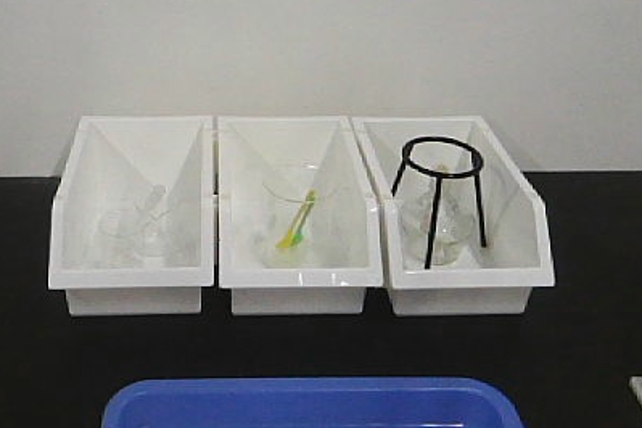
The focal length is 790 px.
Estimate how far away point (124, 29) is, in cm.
94.0
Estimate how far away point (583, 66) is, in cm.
98.5
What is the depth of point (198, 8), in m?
0.934
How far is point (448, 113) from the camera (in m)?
0.990
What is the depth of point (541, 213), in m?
0.767
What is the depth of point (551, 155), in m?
1.033
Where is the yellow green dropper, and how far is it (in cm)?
(293, 238), 85.6 cm
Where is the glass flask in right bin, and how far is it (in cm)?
(451, 216), 84.8 cm
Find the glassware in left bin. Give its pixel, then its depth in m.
(124, 237), 0.878 m
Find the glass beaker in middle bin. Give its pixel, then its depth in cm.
(292, 200), 93.8 cm
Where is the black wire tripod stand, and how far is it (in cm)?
(407, 164), 92.5 cm
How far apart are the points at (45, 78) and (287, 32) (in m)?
0.297
